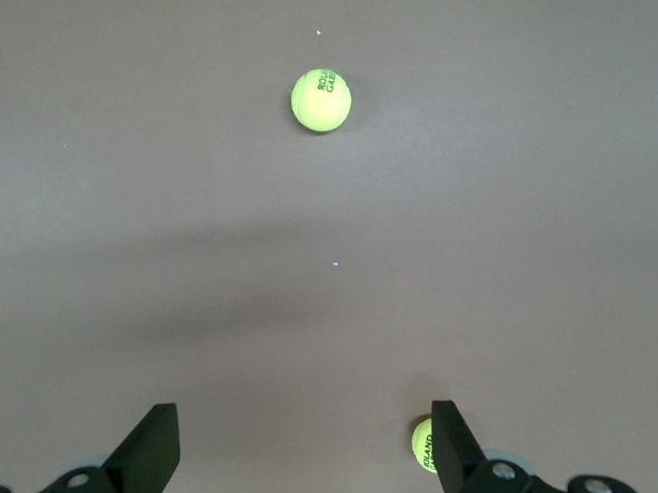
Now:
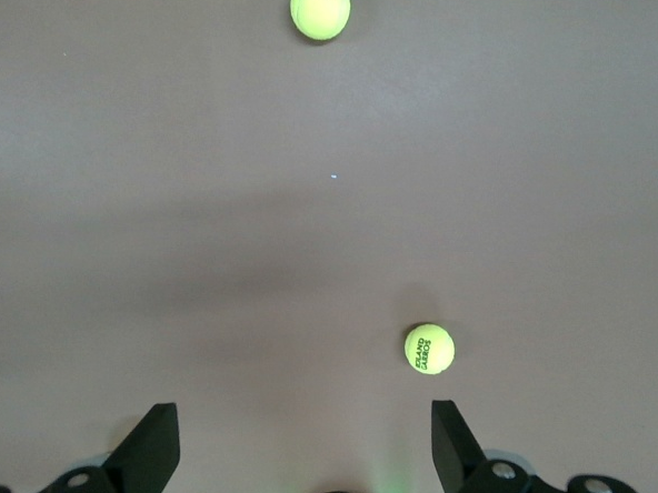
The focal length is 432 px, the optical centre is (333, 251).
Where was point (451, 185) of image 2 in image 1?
[457, 272]
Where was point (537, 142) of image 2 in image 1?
[543, 228]
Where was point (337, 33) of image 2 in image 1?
[338, 125]
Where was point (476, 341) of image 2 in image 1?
[487, 433]
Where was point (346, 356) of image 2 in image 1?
[349, 450]
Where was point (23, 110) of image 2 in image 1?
[21, 199]
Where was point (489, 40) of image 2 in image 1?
[490, 129]
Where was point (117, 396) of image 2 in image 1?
out of view
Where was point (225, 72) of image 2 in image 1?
[225, 162]
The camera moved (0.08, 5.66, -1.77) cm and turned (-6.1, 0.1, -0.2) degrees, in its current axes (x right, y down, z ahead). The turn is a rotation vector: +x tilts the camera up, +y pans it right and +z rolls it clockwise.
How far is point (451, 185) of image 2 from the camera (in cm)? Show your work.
In image 1: (457, 272)
Lens distortion: small
Without the rotation = (457, 272) rotated by (6.1, -0.1, 0.2) degrees = (456, 226)
Shift in y = 226 - 185 = 41 px
Pixels from centre = 226 - 251 = -25 px
Depth = (focal length × move down - pixels from centre × move ahead) / shift = (432 × 5.66 - (-25) × (-1.77)) / 41 = (2445.12 - 44.25) / 41 = 2400.87 / 41 = 58.6 cm
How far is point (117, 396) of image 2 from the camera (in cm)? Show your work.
In image 1: out of view, so can't triangulate
Estimated depth ≈ 65.4 cm
